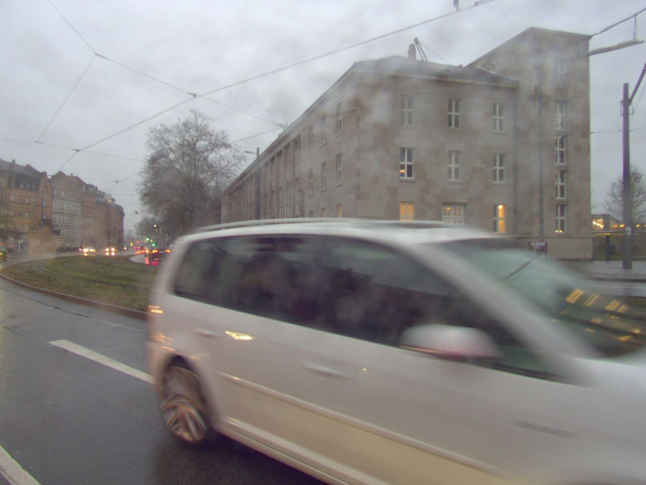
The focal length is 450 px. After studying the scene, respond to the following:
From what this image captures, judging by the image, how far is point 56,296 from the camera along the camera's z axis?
1164 centimetres

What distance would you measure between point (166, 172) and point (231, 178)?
26.2 ft

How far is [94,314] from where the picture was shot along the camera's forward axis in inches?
358

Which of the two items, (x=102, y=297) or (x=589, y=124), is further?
(x=589, y=124)

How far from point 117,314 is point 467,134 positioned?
2852cm

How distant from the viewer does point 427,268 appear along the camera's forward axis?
2118mm

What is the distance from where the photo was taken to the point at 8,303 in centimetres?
1109

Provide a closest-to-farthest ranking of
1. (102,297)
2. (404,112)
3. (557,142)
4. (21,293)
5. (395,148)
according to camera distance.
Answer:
(404,112) → (102,297) → (21,293) → (395,148) → (557,142)

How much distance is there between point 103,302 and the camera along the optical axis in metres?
10.2

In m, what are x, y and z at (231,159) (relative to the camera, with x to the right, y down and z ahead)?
(-11.43, -10.09, 55.50)

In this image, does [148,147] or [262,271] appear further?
[148,147]

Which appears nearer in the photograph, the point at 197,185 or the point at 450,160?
the point at 450,160

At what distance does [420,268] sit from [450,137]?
31514mm

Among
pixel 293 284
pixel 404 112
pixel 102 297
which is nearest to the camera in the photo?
pixel 404 112

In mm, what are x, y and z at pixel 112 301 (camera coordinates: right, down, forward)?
(-5122, 1398, 10568)

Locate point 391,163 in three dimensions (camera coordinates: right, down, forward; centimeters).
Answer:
(447, -507, 3038)

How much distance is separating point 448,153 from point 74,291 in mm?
25724

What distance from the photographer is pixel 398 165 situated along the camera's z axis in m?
30.4

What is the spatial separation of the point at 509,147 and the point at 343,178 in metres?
12.0

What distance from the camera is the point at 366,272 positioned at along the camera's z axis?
105 inches

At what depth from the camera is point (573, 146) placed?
33302mm

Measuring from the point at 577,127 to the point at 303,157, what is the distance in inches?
805

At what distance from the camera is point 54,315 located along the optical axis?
8978 mm
